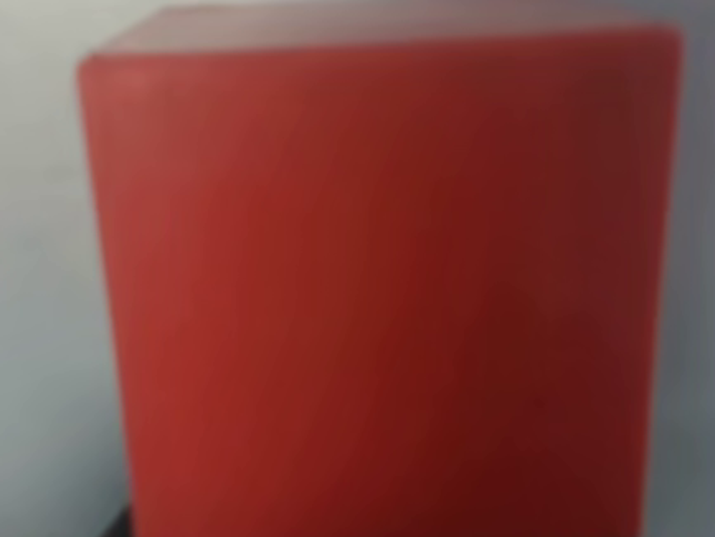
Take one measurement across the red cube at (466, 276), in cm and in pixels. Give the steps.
Actual span ≈ 4.1 cm
Endpoints: (109, 292), (661, 268)
Span in pixels = √((661 - 109)² + (292 - 268)²) = 553 px
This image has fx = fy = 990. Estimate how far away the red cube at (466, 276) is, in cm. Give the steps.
Depth = focal length × actual span / span in pixels = 990 × 4.1 / 553 = 7.3 cm
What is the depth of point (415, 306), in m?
0.074
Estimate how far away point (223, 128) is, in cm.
6.9
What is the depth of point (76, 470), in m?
0.124
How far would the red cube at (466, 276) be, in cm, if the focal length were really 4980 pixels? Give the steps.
Depth = focal length × actual span / span in pixels = 4980 × 4.1 / 553 = 36.9 cm
